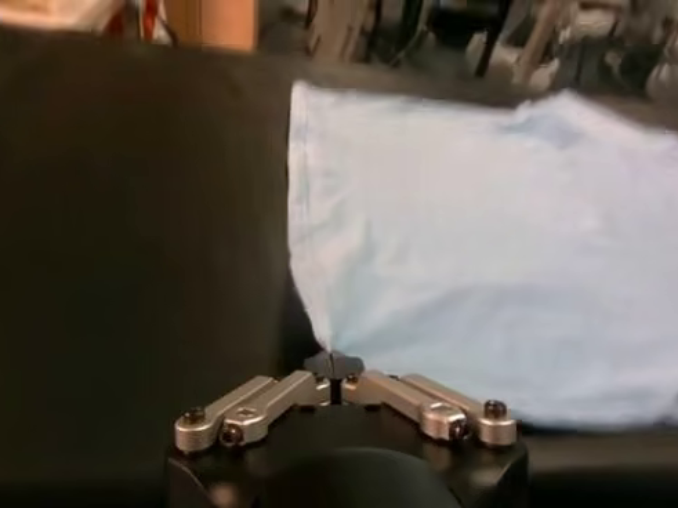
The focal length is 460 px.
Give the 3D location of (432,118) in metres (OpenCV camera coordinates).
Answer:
(0.112, -0.164, 0.554)

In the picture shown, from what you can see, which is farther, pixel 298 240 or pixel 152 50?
pixel 152 50

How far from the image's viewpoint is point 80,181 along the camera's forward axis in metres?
0.361

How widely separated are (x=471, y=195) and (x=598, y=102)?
413 mm

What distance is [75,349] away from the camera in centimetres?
25.4

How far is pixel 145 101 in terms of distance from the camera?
476 millimetres

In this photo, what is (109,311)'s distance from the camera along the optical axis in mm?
278

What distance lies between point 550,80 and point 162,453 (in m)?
3.314

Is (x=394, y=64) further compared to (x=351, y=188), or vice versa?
(x=394, y=64)

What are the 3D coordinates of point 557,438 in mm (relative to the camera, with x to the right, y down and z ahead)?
(127, 107, 269)

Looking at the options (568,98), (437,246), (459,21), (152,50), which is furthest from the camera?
(459,21)

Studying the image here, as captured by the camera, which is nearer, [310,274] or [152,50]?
[310,274]

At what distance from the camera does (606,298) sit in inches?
14.58

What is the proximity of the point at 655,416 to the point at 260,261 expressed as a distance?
279mm

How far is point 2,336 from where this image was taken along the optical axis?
0.251 meters

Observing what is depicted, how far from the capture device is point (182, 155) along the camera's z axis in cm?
41.6

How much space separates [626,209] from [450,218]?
0.676 ft

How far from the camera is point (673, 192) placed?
525mm

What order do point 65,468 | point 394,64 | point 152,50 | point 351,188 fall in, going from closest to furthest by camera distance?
point 65,468
point 351,188
point 152,50
point 394,64

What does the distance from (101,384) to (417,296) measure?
0.211 meters

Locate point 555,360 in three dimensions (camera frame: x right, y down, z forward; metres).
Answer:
(0.145, 0.072, 0.312)

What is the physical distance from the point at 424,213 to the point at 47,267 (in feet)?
0.985

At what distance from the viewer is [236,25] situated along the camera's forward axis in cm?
151.0
